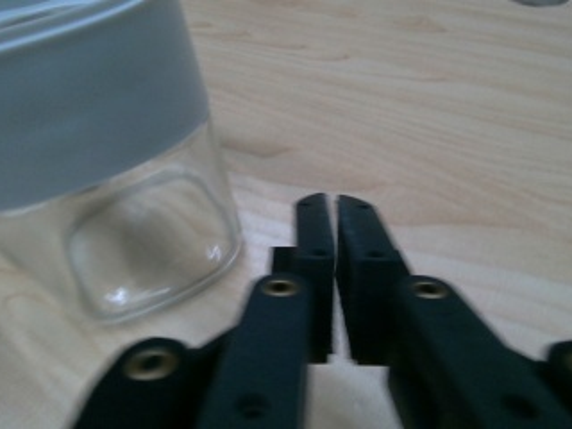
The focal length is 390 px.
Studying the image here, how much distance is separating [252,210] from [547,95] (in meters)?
0.185

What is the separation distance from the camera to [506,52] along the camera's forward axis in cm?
25.0

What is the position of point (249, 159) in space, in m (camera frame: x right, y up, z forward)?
(-0.019, 0.028, 0.204)

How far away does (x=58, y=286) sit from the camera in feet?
0.532

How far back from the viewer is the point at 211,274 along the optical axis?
0.162m

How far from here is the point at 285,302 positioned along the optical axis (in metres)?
0.068

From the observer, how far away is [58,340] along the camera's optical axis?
0.493 ft

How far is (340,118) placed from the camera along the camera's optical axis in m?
0.219

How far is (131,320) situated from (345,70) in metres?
0.192

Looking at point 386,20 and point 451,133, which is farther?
point 386,20

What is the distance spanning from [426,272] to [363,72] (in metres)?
0.147

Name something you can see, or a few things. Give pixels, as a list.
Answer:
- jar (92, 168)

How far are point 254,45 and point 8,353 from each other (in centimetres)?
23.1

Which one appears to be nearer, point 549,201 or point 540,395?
point 540,395

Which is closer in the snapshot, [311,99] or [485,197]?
[485,197]

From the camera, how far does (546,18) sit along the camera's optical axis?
0.900ft

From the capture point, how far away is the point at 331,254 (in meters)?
0.081

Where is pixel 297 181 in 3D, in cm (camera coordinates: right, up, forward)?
(0.6, 1.6, 19.2)
